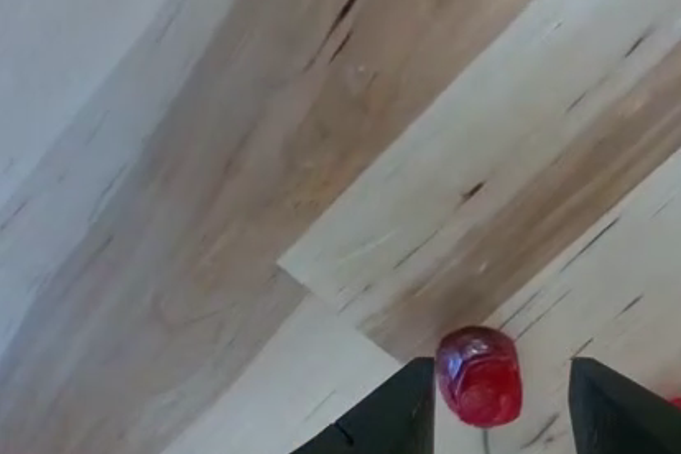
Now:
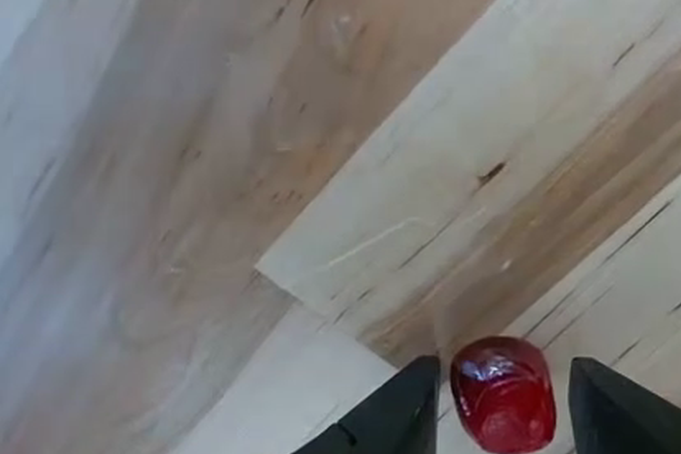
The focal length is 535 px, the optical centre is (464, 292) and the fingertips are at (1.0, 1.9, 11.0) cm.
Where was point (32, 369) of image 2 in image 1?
[81, 347]
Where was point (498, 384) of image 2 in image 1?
[474, 362]
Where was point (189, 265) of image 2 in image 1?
[222, 260]
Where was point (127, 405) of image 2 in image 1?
[159, 380]
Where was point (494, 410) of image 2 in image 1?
[470, 383]
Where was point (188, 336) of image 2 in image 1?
[217, 320]
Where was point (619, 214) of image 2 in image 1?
[576, 228]
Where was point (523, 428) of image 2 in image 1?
[495, 401]
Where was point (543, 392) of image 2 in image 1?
[512, 371]
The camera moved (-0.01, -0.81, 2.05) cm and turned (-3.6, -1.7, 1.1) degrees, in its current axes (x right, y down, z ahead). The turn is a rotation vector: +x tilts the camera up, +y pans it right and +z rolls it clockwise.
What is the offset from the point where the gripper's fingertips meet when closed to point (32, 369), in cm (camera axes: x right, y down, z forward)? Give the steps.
Match in image 1: (81, 347)
Lens distortion: small
With the camera's turn undone = (81, 347) rotated by (3.6, 1.7, -1.1) degrees = (107, 319)
Parallax in x = 107 - 32 = 75 px
Pixels from centre = 107 - 464 = -357 px
Depth = (focal length · move right - pixels from centre · move ahead) / parallax = (535 · (-0.01) - (-357) · 2.05) / 75 = (-5.35 - (-731.85)) / 75 = 726.5 / 75 = 9.7 cm
Right of the camera ≈ -8.0 cm
Down from the camera ≈ 1.4 cm
From the fingertips = (right, down, depth) - fingertips = (-8.0, 1.4, 9.7) - (1.0, 1.9, 11.0) = (-9.0, -0.5, -1.3) cm
Is that point where the fingertips would close? no
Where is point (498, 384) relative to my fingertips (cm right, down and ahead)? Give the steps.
Match in image 1: (474, 362)
Lens distortion: small
With the camera's turn undone = (474, 362) rotated by (3.6, 1.7, -1.1) degrees = (491, 328)
Parallax in y = 328 - 384 = -56 px
Pixels from centre = 328 - 292 = 36 px
Depth = (focal length · move down - pixels from centre · move ahead) / parallax = (535 · (-0.81) - 36 · 2.05) / (-56) = (-433.35 - 73.8) / (-56) = -507.15 / (-56) = 9.1 cm
Right of the camera = (x - centre x) · depth / focal length = (498 - 464) · 9.1 / 535 = 0.6 cm
Down from the camera = (y - centre y) · depth / focal length = (384 - 292) · 9.1 / 535 = 1.6 cm
From the fingertips = (right, down, depth) - fingertips = (0.6, 1.6, 9.1) - (1.0, 1.9, 11.0) = (-0.4, -0.3, -1.9) cm
Is that point where the fingertips would close? yes
